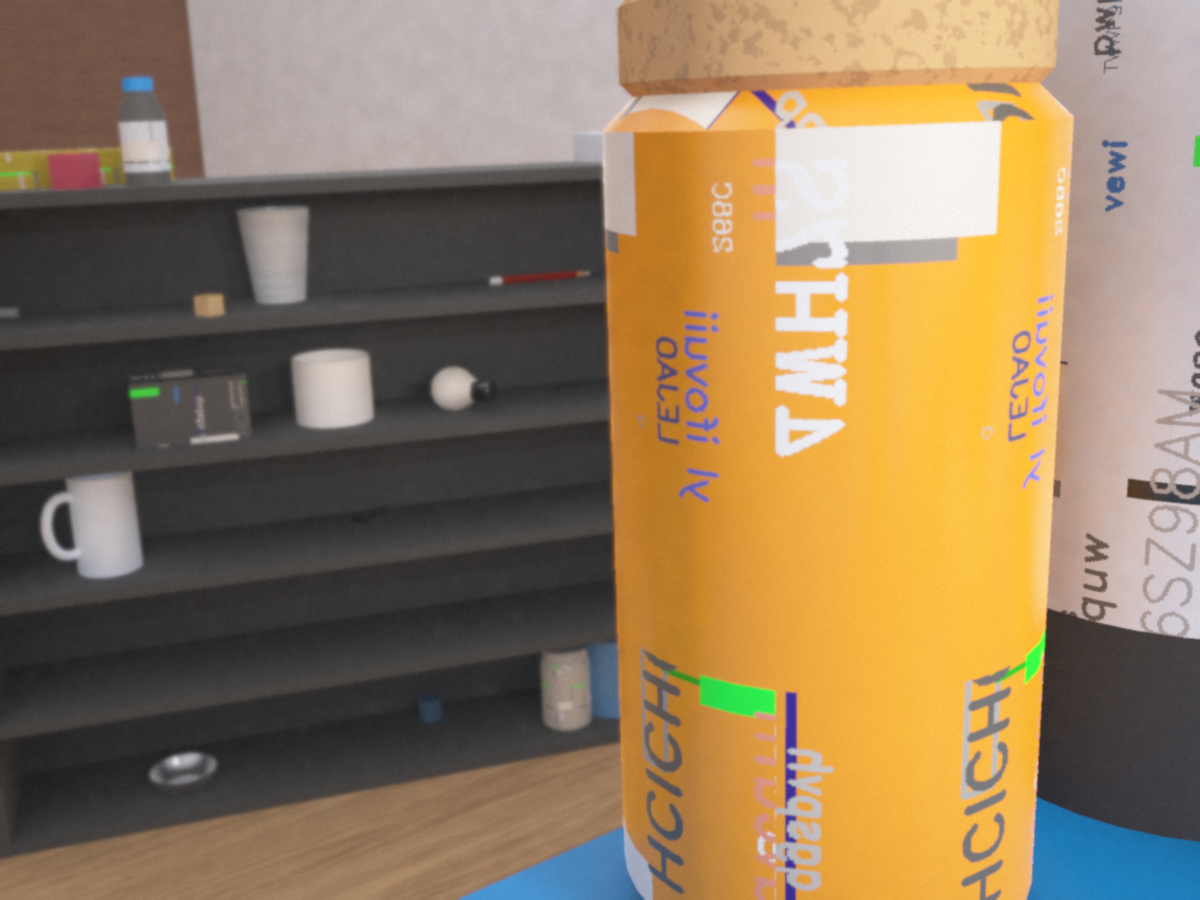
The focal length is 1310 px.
Q: What distance is the jar located at <833, 441> from the camera at?
A: Around 18.0 cm
Q: Depth estimate for the surface at <902, 742>, please.
A: Around 19.1 cm
Q: how far away is the surface at <855, 43> from the jar located at <833, 441>
A: Around 5.2 cm
Q: How far is the surface at <365, 139> away from the surface at <31, 491>?
A: Around 244.0 cm
Q: what is distance of the surface at <31, 491> to the camera
A: Around 158.5 cm
Q: Is the surface at <1110, 555> further away from the camera than the surface at <93, 366>? Reply YES or NO.
A: NO
Q: Which sits further from the lens, the surface at <600, 549> or the surface at <855, 43>?
A: The surface at <600, 549>
Q: The surface at <365, 139> — depth?
A: Around 383.0 cm
